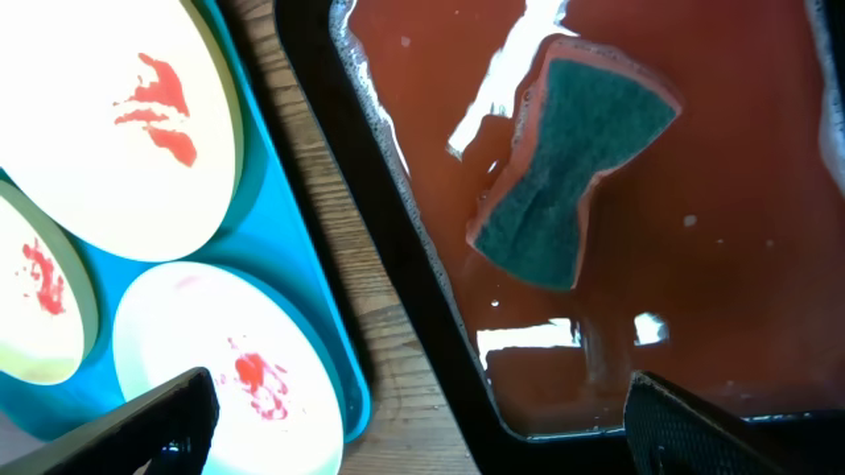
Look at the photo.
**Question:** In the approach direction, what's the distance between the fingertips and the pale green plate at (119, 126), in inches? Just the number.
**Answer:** 7.1

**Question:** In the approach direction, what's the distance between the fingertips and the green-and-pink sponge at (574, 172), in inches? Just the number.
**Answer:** 3.5

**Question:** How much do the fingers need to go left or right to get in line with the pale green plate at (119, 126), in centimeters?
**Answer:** 17.8 left

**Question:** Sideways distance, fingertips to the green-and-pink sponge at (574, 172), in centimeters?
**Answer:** 6.0 right

